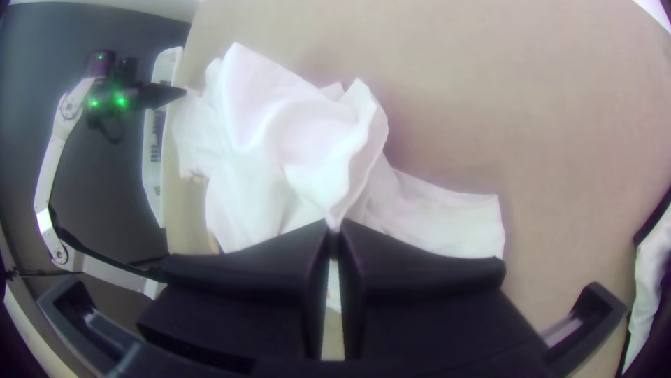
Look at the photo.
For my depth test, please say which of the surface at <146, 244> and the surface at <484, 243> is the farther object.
the surface at <146, 244>

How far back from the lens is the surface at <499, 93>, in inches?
6.0 in

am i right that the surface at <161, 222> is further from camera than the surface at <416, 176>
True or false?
true

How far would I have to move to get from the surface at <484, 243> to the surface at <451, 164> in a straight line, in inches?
2.7 in

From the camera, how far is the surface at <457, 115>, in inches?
6.8 in

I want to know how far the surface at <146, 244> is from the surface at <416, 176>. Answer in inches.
58.0 in

